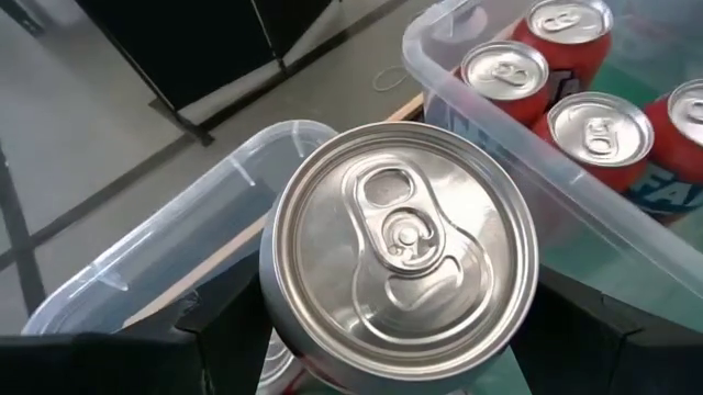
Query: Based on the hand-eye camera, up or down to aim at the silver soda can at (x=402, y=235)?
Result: Nudge it up.
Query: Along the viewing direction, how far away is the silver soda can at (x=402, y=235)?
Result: Maybe 8.1 cm.
